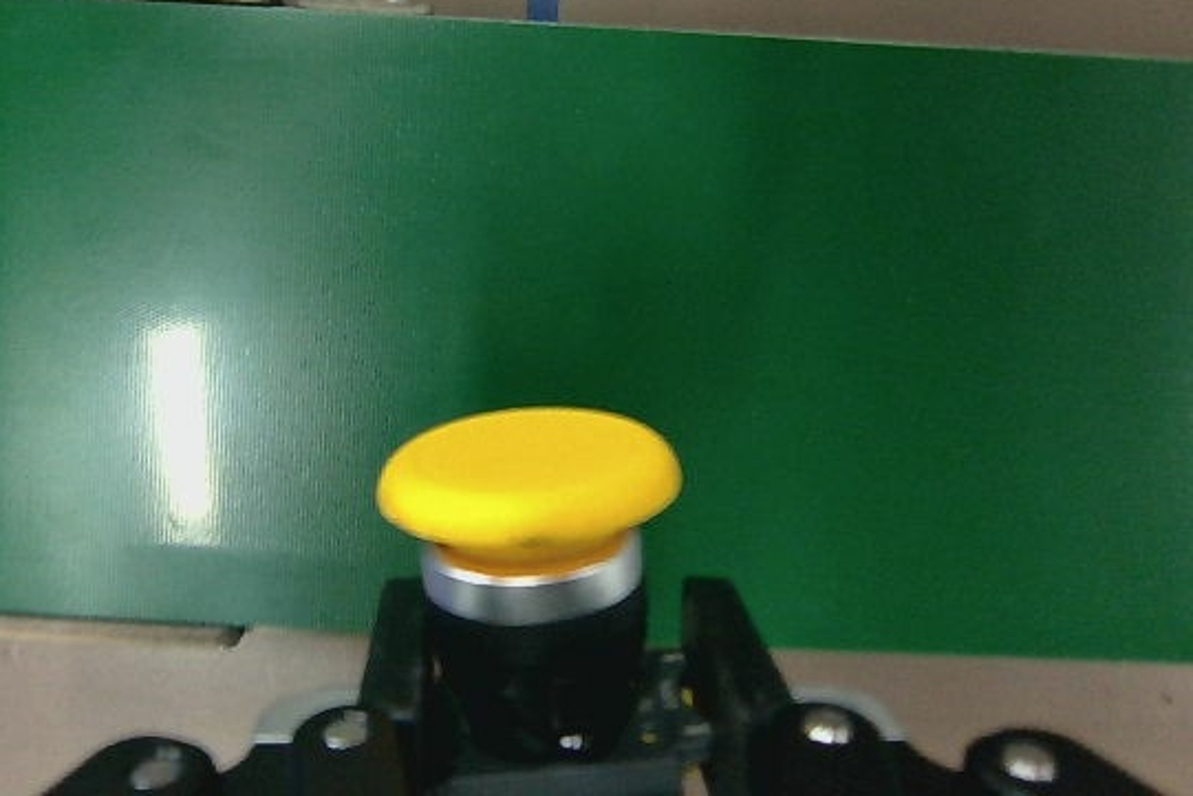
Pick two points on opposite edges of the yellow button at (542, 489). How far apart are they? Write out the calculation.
Actual size: about 4.5 cm
Endpoints: (378, 489), (680, 489)
Size in pixels = 680 - 378 = 302 px
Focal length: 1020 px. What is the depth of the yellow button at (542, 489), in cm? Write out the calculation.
Depth = focal length * actual size / size in pixels = 1020 * 4.5 / 302 = 15.2 cm
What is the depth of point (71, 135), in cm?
22.2
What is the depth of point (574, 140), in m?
0.224
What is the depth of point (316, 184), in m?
0.224
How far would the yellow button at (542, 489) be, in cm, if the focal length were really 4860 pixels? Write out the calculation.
Depth = focal length * actual size / size in pixels = 4860 * 4.5 / 302 = 72.4 cm
